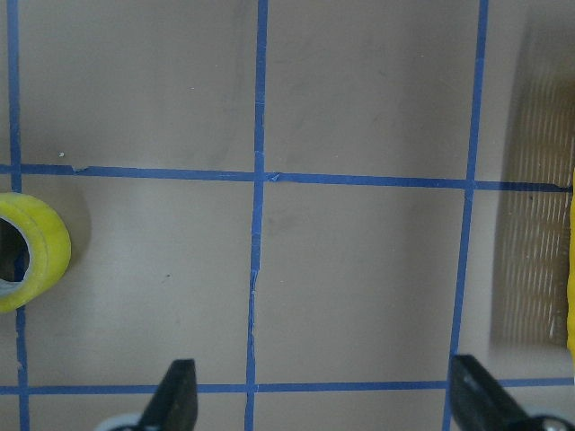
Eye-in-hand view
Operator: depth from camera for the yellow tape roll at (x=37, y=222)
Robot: 38.6 centimeters.
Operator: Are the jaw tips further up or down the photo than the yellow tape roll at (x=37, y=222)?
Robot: Down.
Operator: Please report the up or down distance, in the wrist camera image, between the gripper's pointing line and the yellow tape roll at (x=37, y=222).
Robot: 3.1 centimeters up.
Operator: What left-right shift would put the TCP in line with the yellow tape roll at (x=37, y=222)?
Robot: 24.8 centimeters left.
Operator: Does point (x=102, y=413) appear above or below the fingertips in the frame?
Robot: Below.
